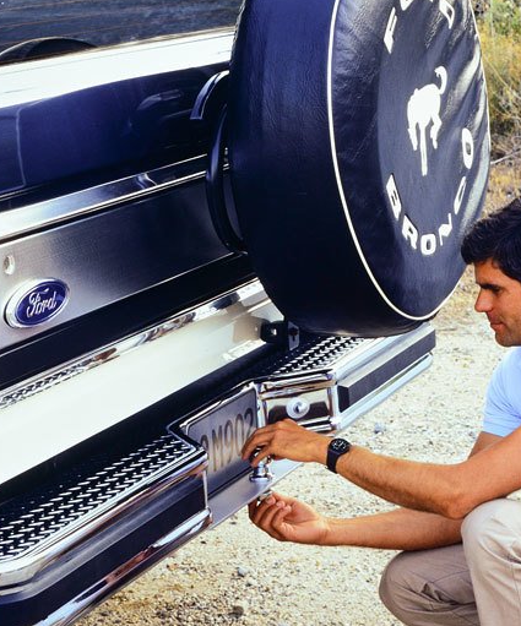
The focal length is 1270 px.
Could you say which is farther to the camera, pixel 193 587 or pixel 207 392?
pixel 193 587

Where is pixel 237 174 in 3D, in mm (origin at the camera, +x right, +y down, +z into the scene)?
(-43, -258, 2355)

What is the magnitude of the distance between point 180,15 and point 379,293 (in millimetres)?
1039

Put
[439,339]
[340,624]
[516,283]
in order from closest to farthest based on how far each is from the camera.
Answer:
[516,283]
[340,624]
[439,339]

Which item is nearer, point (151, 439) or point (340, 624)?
point (151, 439)

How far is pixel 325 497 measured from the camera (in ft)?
12.8

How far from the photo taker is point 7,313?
215 centimetres

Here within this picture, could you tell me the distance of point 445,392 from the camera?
473 cm

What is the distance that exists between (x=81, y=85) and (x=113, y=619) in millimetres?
1513

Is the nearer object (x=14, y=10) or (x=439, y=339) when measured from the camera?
(x=14, y=10)

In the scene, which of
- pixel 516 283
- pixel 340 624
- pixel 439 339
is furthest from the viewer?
pixel 439 339

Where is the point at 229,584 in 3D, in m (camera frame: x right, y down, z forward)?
(-0.08, 0.72, 3.44)

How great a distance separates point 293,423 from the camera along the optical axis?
275cm

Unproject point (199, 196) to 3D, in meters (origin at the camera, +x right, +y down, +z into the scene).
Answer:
(-0.13, -0.24, 2.63)

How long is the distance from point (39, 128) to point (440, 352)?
3166 mm

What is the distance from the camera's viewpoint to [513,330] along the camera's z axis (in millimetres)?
2547

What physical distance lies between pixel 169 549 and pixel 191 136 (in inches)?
32.4

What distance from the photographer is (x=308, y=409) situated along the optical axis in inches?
110

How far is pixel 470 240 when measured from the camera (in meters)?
2.52

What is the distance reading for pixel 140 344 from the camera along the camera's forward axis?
251cm

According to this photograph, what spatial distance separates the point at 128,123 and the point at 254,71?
278 mm

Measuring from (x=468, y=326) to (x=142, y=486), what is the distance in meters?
3.28

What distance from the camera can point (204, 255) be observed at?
8.74 feet
